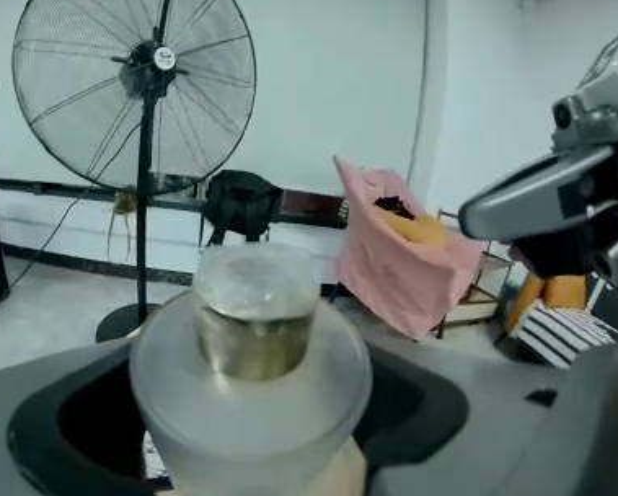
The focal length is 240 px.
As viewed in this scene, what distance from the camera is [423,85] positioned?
5.158ft

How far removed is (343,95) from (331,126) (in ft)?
0.726

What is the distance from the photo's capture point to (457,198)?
172.1cm

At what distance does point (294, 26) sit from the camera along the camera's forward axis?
1.175m

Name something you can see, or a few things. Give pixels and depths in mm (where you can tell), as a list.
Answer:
- small container [250,377]
- tall floor fan [141,61]: 465 mm

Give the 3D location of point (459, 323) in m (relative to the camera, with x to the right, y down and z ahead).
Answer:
(1.048, 0.534, 1.668)

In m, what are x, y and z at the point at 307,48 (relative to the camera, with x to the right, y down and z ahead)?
(0.055, -1.225, 1.253)

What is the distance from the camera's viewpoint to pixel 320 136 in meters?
1.494

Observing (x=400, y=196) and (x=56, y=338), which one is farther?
(x=400, y=196)

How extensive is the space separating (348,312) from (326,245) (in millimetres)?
440

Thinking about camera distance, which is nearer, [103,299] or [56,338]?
[56,338]

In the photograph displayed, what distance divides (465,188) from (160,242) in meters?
2.092

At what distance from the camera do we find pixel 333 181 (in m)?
1.639

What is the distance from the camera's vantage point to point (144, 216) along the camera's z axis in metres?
0.741

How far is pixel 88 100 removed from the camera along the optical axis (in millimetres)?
410

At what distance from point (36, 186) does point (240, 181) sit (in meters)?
1.490

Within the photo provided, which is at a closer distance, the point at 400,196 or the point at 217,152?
the point at 217,152

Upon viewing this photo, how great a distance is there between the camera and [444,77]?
1.402 metres
